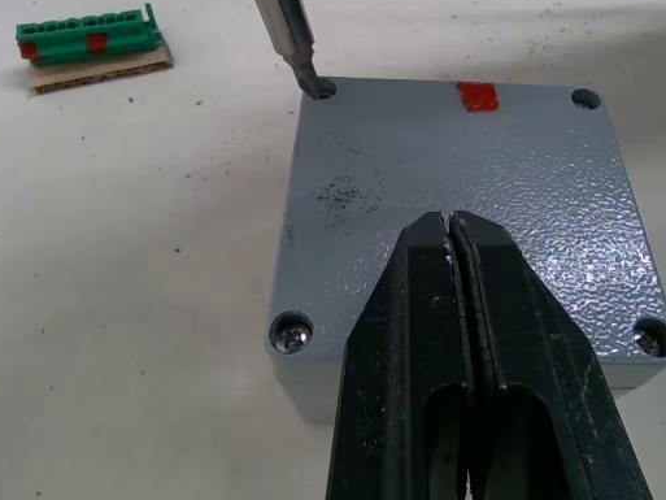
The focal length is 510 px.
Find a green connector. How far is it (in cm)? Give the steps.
Position in the image: (113, 33)
Endpoints: (85, 17), (92, 57)
Size in the image = √((92 − 85)² + (57 − 17)²) = 41 px
True size ≈ 1.5 cm
Depth = focal length × true size ÷ size in the image = 510 × 1.5 ÷ 41 = 18.7 cm
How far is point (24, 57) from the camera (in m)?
0.186
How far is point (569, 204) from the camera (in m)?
0.114
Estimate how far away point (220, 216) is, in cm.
16.3
